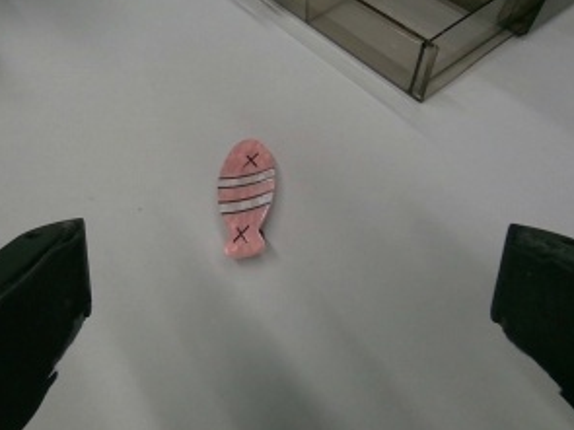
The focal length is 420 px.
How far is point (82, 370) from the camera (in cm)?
14.2
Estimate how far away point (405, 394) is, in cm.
12.9
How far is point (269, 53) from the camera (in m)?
0.218
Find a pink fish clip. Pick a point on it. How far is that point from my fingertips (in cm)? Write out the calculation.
Where the fingertips would meet: at (279, 226), depth ≈ 11.2 cm
Pink fish clip: at (248, 168), depth ≈ 17.4 cm
Ahead = object depth - fingertip depth = 17.4 - 11.2 = 6.2 cm
Right of the fingertips ≈ -0.8 cm
Down from the fingertips ≈ -2.0 cm
Total distance = √(ahead² + right² + down²) = √(6.2² + (-0.8)² + (-2.0)²) = 6.6 cm
